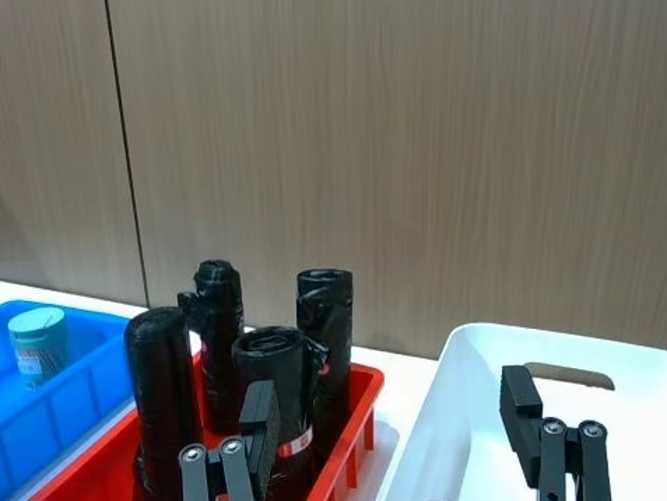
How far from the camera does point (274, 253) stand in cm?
66.9

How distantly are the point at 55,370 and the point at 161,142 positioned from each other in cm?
27.6

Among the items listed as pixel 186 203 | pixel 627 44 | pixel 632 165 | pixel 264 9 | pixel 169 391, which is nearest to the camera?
pixel 169 391

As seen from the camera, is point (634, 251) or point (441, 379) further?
point (634, 251)

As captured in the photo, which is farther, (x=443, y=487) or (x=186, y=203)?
(x=186, y=203)

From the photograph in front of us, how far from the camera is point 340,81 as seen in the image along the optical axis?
0.565 meters

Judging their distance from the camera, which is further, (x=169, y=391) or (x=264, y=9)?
(x=264, y=9)

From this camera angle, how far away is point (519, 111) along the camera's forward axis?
1.670ft

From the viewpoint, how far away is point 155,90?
2.135 feet

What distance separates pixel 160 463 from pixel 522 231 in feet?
1.270

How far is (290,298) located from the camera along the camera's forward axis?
26.93 inches

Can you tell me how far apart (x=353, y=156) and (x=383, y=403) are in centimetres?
26.0

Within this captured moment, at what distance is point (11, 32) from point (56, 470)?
524 millimetres

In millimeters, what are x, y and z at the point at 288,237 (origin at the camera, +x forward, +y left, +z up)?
(654, 51, 16)

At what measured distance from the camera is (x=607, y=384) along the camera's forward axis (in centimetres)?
57.5

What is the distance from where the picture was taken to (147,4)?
0.616 metres

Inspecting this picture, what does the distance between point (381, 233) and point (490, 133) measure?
0.532 feet

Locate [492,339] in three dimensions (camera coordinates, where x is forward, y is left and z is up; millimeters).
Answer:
(475, -139, -77)

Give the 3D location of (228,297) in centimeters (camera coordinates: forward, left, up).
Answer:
(47.9, 8.8, -3.9)

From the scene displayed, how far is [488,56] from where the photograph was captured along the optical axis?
0.501 meters

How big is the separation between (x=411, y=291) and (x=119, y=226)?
393mm

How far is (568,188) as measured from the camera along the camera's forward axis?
20.45 inches

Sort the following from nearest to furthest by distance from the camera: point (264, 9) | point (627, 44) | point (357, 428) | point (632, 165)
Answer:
1. point (357, 428)
2. point (627, 44)
3. point (632, 165)
4. point (264, 9)
